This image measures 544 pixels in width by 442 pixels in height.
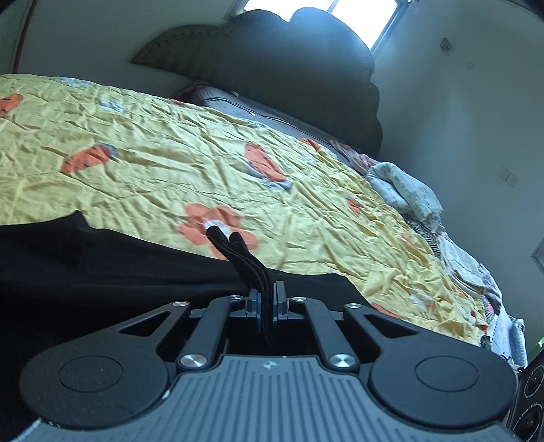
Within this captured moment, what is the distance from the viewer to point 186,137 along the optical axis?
45.9 centimetres

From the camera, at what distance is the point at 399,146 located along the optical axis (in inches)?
83.34

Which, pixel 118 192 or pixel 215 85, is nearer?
pixel 118 192

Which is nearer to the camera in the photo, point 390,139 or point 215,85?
point 215,85

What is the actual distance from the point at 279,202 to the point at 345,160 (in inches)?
40.11

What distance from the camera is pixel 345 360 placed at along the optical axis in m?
0.059

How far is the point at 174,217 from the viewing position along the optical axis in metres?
0.280

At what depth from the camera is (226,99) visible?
1055mm

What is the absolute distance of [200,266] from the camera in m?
0.223

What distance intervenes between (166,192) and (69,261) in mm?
180

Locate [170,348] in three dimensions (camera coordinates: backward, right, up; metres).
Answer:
(-0.070, -0.031, -0.038)

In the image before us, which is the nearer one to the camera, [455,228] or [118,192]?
[118,192]

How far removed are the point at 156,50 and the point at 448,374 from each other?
147.8cm

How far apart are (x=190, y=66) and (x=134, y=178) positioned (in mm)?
1178

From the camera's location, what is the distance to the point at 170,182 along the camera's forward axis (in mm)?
330

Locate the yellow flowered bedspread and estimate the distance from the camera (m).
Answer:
(169, 159), 0.372 m

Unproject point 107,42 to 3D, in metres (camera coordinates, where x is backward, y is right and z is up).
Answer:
(-0.827, -0.820, 0.948)

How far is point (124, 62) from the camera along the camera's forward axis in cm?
95.2
